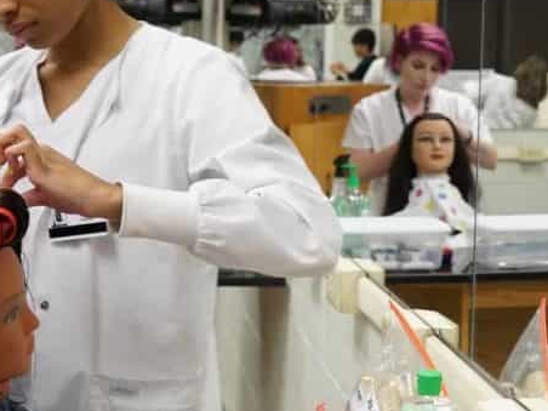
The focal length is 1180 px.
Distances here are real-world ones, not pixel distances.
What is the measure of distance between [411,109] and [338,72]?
3.36 feet

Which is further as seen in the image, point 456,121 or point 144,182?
point 456,121

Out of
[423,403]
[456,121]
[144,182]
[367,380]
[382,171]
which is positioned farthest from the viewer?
[382,171]

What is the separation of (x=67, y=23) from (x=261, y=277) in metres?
1.73

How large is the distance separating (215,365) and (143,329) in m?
0.27

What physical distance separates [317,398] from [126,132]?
1.06 metres

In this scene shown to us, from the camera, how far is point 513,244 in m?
1.82

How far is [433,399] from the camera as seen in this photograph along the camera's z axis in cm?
155

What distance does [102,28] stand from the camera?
2.24 metres

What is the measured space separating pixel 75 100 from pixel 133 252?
11.9 inches

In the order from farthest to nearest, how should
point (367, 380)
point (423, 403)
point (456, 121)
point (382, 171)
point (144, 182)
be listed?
point (382, 171)
point (456, 121)
point (144, 182)
point (367, 380)
point (423, 403)

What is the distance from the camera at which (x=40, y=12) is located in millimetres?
2096

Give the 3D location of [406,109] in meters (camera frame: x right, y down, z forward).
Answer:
(0.42, -0.30, 3.73)

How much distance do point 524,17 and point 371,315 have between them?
0.66 m

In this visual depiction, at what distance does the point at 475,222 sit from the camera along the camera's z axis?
2.14 meters

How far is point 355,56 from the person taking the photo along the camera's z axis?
4.60 meters

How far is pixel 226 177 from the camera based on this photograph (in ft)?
6.60

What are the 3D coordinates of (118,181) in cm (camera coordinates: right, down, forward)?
(-27, -4, 215)

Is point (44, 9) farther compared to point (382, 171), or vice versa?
point (382, 171)

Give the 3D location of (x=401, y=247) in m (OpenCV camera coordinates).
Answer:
(0.35, 0.11, 3.18)

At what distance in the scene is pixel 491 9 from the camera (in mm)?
2147

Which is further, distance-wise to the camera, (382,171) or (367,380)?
(382,171)

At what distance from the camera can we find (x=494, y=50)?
7.20ft
